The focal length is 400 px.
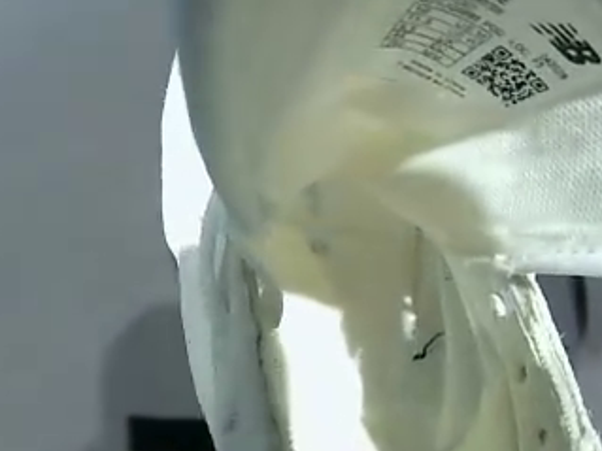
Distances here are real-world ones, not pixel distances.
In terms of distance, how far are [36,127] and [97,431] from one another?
0.153 m

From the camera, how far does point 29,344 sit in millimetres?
142

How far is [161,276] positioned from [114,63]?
0.395ft

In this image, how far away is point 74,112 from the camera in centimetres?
17.5

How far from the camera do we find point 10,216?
15.7 cm

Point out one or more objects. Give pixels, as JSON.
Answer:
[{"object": "white shoe", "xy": [431, 146]}]

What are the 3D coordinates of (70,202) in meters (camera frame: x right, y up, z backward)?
(-0.104, 0.015, -0.161)

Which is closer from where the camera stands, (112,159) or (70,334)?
(70,334)

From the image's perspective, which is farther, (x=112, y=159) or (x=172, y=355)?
(x=112, y=159)

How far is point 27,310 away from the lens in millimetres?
146

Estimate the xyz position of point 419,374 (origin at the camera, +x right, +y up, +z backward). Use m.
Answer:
(0.052, -0.061, -0.156)

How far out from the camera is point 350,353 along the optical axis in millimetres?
155

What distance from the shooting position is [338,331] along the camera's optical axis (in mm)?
156

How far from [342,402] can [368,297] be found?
0.045 metres

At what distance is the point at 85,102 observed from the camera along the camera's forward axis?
6.95 inches

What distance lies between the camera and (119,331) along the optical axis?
0.148 meters

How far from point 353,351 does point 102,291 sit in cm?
10.8
